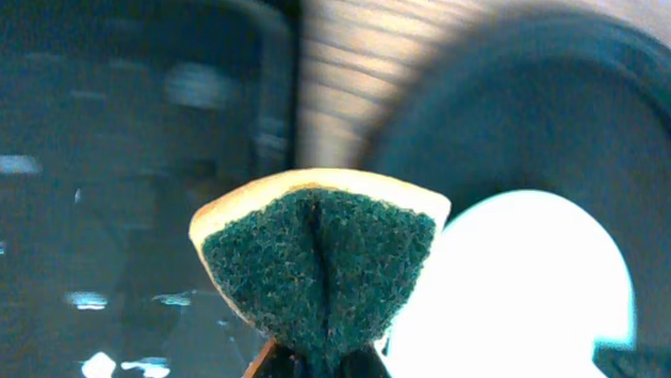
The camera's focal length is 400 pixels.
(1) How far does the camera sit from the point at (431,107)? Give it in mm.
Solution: 232 mm
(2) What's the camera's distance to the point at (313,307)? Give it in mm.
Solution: 78 mm
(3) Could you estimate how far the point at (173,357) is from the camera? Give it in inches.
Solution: 7.5 in
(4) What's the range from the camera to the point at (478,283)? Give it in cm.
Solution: 25.3 cm
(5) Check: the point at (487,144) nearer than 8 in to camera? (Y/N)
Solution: N
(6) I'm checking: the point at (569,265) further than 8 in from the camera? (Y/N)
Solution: Y
